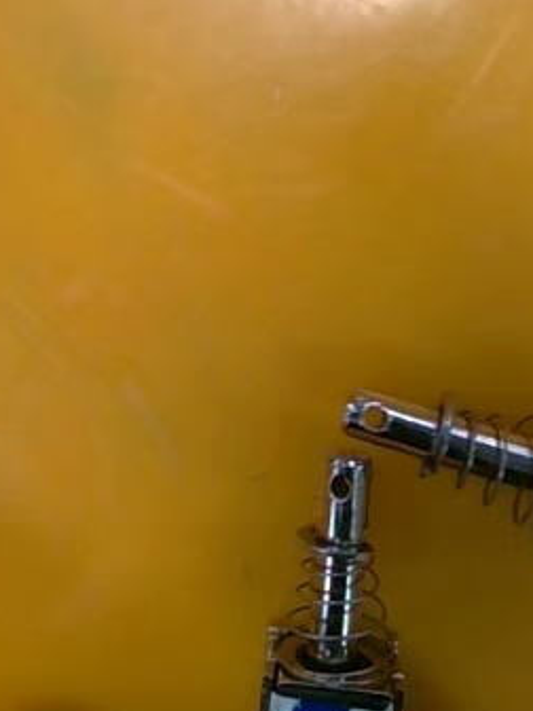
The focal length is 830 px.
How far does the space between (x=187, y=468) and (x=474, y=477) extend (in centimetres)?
3.2

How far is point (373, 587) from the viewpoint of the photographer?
0.318ft

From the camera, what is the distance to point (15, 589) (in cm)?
10.2

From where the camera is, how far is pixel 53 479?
0.098m

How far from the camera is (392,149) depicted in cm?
8.6

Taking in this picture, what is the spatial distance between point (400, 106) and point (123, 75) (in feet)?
0.095

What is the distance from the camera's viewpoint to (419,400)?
0.301 feet

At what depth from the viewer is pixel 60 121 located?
89 mm

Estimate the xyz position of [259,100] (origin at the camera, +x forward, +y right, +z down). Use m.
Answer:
(0.087, -0.001, -0.026)

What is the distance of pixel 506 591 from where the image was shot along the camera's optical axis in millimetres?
96

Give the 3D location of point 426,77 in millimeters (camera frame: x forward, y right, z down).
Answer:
(84, 16, -28)

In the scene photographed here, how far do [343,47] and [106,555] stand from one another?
2.50 inches

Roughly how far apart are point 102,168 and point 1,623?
0.191 feet

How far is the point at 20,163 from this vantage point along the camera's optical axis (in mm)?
90

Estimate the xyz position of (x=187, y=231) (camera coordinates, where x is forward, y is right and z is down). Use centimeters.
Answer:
(9.0, -0.9, -1.3)

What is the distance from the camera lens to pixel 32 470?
0.098m

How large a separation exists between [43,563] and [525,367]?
61mm

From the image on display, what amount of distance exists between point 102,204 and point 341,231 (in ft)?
0.086
